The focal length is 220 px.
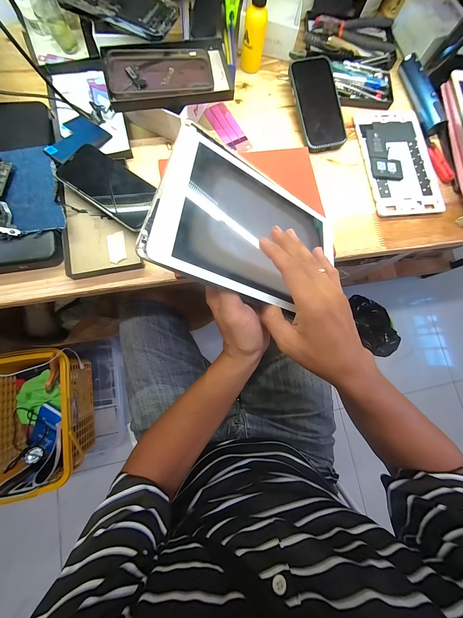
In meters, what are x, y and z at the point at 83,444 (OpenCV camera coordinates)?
(-0.439, 0.402, 0.663)

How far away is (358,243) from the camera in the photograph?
357mm

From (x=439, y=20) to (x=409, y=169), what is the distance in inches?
11.02

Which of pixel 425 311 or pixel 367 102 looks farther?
pixel 425 311

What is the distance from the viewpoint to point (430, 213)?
380mm

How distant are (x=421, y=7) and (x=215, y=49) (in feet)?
1.288

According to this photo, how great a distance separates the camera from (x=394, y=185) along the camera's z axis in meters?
0.382

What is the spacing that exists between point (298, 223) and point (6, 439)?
953 mm

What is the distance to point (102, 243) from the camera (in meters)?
0.319

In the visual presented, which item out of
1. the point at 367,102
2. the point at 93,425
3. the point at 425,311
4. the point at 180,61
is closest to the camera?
the point at 180,61

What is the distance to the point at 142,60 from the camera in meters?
0.323

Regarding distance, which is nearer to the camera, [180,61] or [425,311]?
[180,61]

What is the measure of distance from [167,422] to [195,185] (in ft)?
0.903

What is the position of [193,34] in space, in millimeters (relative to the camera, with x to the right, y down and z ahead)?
(-66, -474, 384)

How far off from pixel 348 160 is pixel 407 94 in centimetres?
19.7

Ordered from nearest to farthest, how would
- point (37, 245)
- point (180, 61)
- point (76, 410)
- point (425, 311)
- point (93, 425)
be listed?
point (37, 245), point (180, 61), point (76, 410), point (93, 425), point (425, 311)

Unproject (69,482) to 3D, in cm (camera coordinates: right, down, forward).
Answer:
(-60.1, 64.2, 82.7)

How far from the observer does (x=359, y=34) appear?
16.61 inches

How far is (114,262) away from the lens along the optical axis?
317 mm

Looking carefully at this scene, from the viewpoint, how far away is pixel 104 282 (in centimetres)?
31.6

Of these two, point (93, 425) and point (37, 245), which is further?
point (93, 425)

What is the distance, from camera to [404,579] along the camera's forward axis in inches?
6.87

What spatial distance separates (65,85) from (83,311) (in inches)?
21.06
